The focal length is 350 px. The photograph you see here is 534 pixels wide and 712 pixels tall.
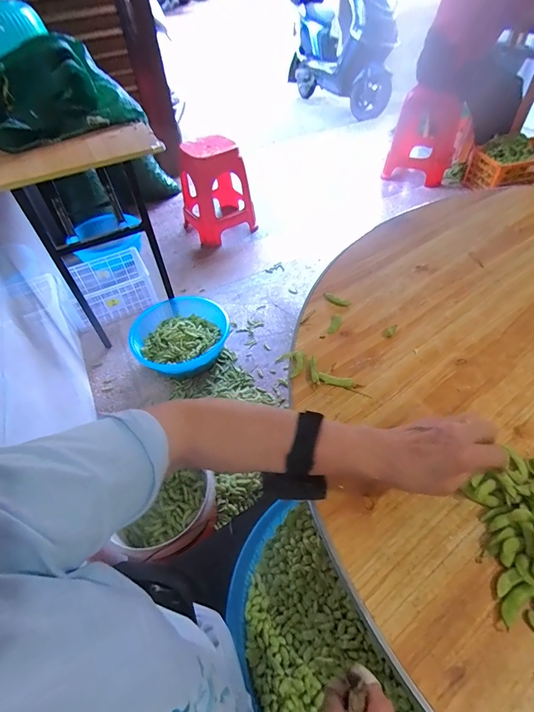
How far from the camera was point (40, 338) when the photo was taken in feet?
5.453

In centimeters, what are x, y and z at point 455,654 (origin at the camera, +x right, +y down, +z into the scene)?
(17.3, 27.5, 30.9)

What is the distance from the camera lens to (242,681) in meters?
0.366

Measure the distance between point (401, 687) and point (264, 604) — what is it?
7.37 inches

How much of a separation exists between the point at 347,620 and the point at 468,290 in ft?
1.859

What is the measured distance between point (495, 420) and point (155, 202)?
2475mm

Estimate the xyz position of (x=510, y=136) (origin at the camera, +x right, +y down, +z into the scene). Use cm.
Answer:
(140.2, -125.4, 217.8)

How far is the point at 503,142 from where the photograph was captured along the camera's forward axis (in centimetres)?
221.0

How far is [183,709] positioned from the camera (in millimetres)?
226

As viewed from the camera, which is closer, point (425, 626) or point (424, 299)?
point (425, 626)

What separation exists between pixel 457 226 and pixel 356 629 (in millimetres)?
772

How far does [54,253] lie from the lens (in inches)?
52.93

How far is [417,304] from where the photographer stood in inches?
24.55

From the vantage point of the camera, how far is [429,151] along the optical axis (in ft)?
8.004

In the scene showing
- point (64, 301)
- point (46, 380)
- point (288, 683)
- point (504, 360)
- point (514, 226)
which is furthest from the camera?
point (46, 380)

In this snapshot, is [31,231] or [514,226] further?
[31,231]

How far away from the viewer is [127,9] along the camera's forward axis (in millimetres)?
1933

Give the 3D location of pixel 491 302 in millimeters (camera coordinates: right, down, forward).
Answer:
(383, -89, 622)

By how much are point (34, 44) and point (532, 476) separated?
189.3cm

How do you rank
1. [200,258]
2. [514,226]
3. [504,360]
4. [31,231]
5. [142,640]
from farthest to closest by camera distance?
[200,258], [31,231], [514,226], [504,360], [142,640]

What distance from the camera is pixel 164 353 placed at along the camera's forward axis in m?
1.502

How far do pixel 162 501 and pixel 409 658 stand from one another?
0.770 meters
